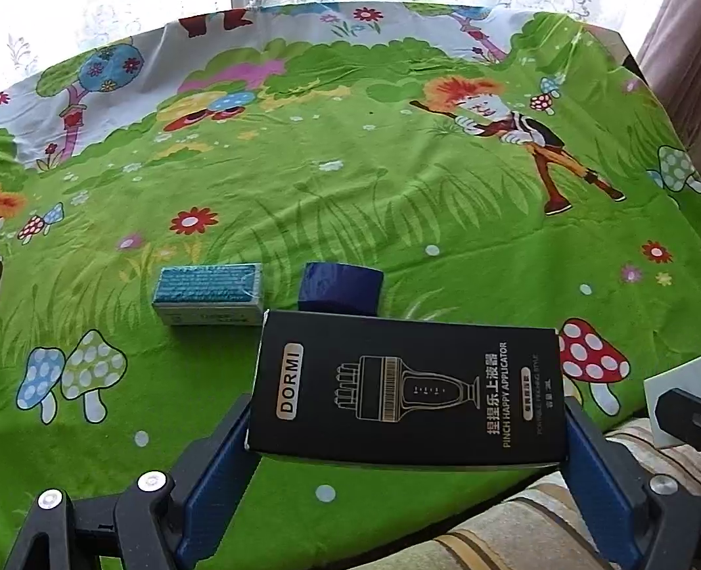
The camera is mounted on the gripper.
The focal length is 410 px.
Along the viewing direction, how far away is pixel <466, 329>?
about 105 mm
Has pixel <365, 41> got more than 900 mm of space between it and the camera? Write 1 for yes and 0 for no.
0
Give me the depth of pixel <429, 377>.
about 99 mm
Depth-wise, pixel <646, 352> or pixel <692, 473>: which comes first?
pixel <692, 473>
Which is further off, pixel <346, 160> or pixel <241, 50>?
pixel <241, 50>
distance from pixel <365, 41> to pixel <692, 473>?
about 594 mm
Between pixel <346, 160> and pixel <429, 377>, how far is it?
about 289 mm
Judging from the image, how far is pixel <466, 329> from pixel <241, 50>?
about 539 mm
